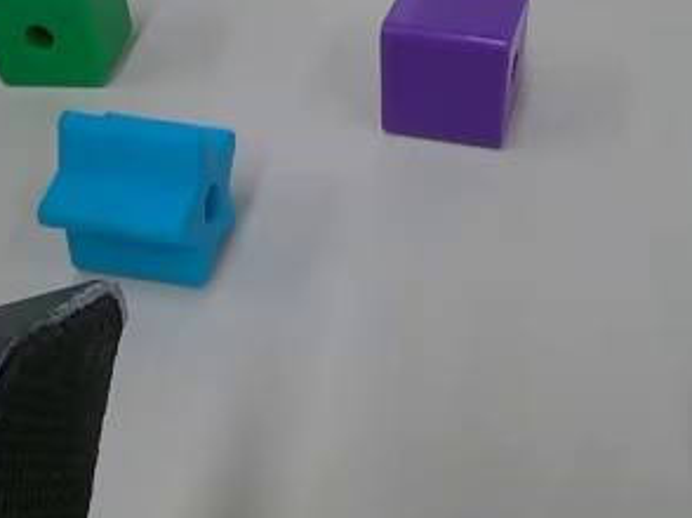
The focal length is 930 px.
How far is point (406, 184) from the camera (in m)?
0.20
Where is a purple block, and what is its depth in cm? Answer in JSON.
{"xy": [455, 31], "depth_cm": 19.8}
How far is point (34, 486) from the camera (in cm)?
7.6
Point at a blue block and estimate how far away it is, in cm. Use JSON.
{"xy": [142, 196], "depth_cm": 17.5}
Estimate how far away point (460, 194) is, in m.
0.20
